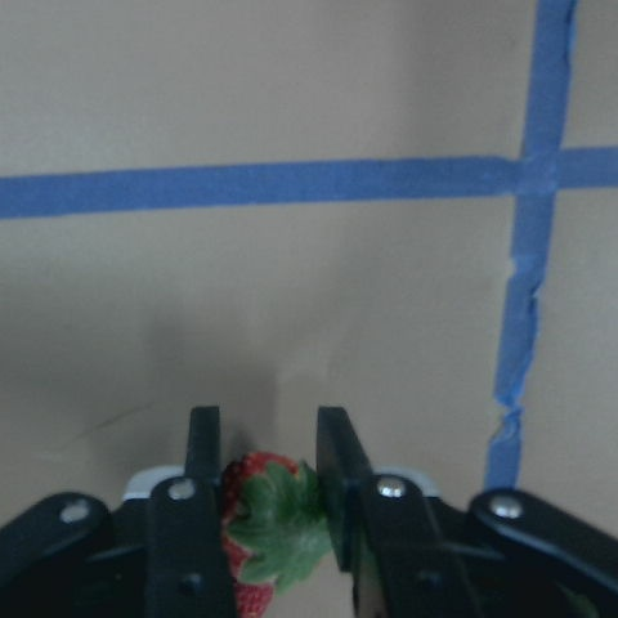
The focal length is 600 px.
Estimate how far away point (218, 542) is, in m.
0.09
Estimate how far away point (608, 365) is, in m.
0.16
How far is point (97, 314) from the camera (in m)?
0.16
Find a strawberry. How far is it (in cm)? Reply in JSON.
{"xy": [274, 528], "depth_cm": 13.6}
